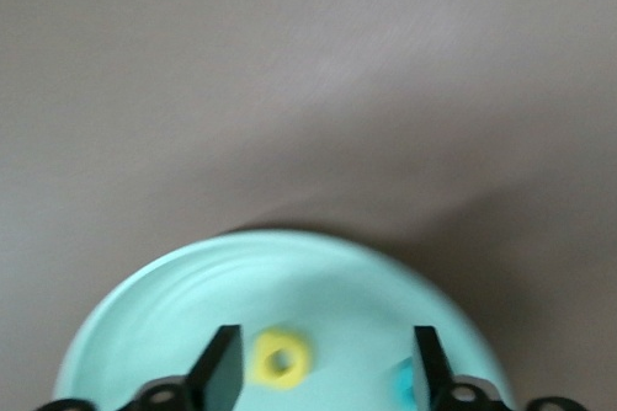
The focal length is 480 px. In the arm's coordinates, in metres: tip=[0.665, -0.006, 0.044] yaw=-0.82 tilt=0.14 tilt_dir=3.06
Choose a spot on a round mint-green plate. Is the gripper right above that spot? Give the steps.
Round mint-green plate: at (323, 288)
Where the gripper would land: (343, 290)
Gap right in the image ≈ -0.008 m
Gap up in the image ≈ 0.000 m
Image right, in the arm's axes = (cos(yaw), sin(yaw)) = (cos(-0.82), sin(-0.82)) = (0.682, -0.731)
Image up, in the arm's axes = (-sin(yaw), cos(yaw)) = (0.731, 0.682)
Move = gap right · image right + gap up · image up = -0.008 · (0.682, -0.731) + 0.000 · (0.731, 0.682) = (-0.005, 0.006) m
New position = tip + move = (0.665, -0.006) + (-0.005, 0.006) = (0.660, 0.000) m
Length of the move = √((-0.005)² + 0.006²) = 0.008 m
Lined up (within 0.02 m)? 0.008 < 0.02, so yes
